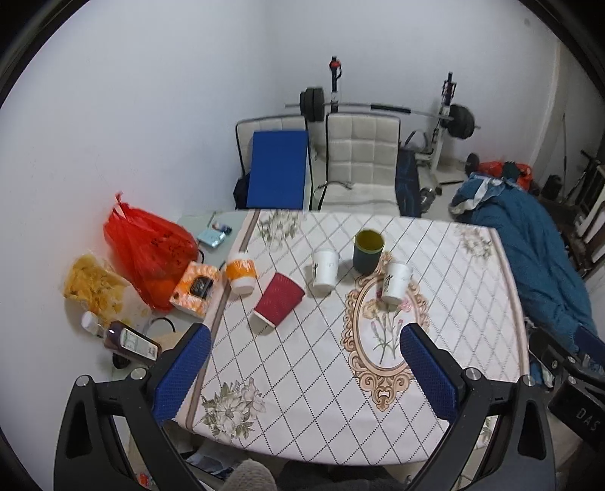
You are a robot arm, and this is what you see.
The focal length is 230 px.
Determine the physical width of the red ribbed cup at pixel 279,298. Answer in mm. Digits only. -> 75
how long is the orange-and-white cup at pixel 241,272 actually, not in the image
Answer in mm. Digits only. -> 107
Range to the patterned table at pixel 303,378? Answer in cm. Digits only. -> 43.2
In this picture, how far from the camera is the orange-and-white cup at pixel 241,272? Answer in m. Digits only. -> 0.531
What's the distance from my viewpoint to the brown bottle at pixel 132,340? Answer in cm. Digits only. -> 37.8
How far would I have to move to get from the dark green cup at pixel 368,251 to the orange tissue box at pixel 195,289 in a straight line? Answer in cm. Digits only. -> 41.9
